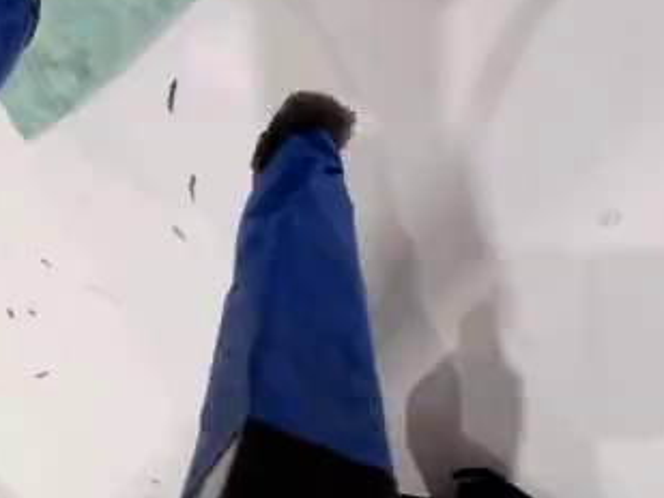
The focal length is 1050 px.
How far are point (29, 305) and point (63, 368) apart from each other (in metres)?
0.026

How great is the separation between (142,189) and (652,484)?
0.175 metres

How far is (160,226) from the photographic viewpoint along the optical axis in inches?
13.45

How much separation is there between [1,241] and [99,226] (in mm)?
39

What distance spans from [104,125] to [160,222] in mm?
36

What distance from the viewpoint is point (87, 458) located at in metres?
0.382

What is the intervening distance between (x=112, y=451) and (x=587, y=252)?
18.7 cm

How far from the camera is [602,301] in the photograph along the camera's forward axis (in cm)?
29.0

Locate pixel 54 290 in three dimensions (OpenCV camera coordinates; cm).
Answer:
(-9.6, 1.5, 36.0)

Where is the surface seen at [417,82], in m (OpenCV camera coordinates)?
(0.025, -0.048, 0.303)

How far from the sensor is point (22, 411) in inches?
15.02

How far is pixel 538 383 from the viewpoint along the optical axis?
0.307 meters

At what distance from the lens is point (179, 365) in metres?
0.359

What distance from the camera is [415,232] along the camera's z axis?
31.8 cm

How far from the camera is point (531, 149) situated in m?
0.293

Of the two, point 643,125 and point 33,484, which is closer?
point 643,125

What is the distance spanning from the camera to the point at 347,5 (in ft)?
0.988

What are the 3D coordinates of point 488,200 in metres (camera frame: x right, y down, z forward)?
(0.044, -0.014, 0.303)

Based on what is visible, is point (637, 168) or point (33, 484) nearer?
point (637, 168)

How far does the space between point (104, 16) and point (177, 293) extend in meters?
0.094
